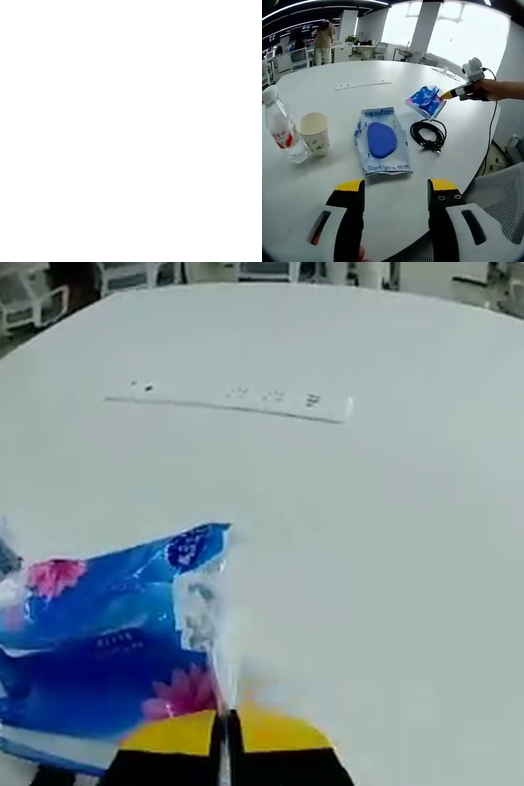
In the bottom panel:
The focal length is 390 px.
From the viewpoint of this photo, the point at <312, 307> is 25 inches away.
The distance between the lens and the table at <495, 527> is 10 inches.
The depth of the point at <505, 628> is 8 inches.
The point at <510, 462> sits 13 inches from the camera.
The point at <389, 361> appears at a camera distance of 18 inches.
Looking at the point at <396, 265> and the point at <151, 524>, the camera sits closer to the point at <151, 524>.
